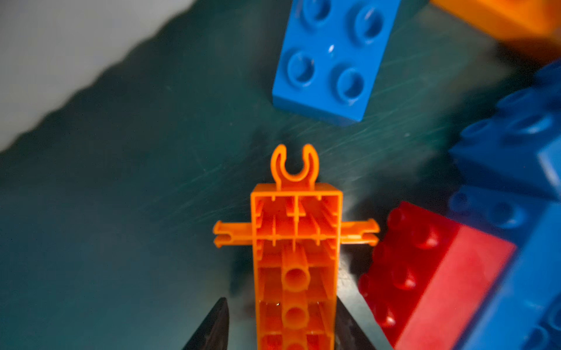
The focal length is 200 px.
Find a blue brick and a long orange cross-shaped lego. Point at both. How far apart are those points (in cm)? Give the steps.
Blue brick: at (337, 32), depth: about 6.3 cm
Long orange cross-shaped lego: at (294, 232), depth: about 7.3 cm
Gap across the image: about 6.4 cm
Depth gap = 7.3 - 6.3 = 1.0 cm
Distance = sqrt(gap across the image^2 + depth gap^2) = sqrt(6.4^2 + 1.0^2) = 6.5 cm
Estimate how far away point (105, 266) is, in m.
0.10
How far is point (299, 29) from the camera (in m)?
0.07
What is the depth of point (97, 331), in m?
0.11
